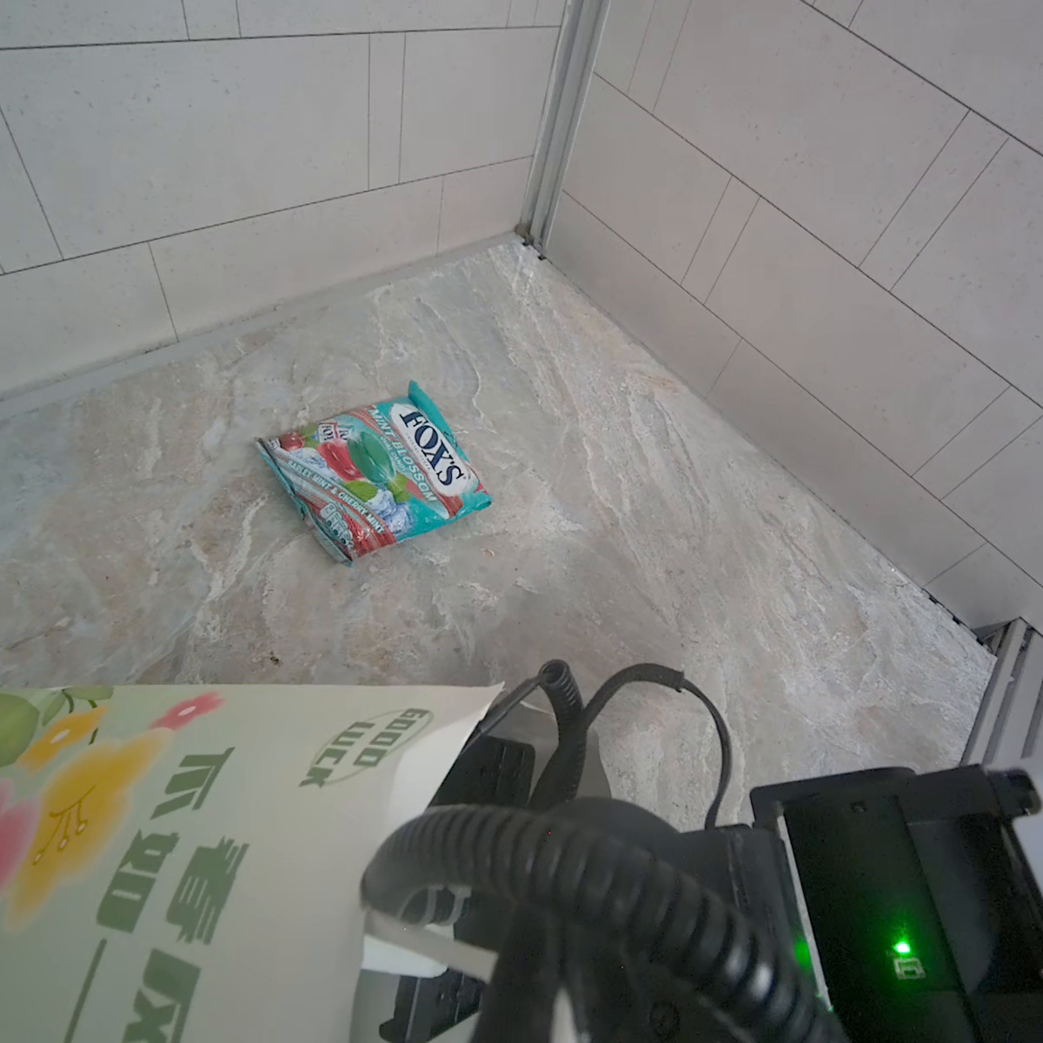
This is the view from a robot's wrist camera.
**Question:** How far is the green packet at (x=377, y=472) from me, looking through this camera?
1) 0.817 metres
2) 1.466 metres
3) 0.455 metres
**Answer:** 3)

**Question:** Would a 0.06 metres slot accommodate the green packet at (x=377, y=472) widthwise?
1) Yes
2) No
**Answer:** 2)

